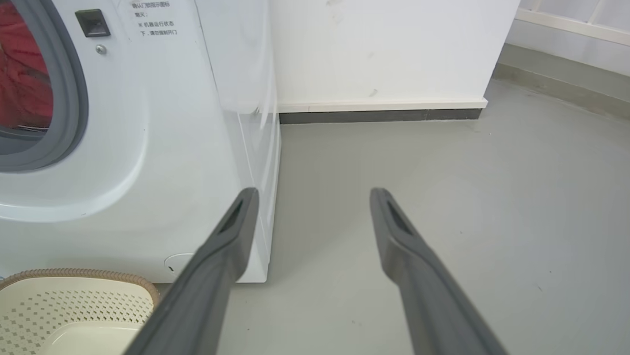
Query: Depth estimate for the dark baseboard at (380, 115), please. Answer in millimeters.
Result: 964 mm
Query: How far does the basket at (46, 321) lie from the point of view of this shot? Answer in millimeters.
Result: 473 mm
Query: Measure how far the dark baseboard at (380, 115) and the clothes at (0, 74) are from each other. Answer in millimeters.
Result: 889 mm
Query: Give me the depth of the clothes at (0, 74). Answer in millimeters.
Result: 345 mm
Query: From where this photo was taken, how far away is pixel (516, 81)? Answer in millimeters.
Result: 1164 mm
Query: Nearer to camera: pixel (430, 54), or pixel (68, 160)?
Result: Pixel (68, 160)
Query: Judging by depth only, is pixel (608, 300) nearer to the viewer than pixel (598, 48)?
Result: Yes
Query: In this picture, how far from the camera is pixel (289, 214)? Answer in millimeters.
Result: 701 mm
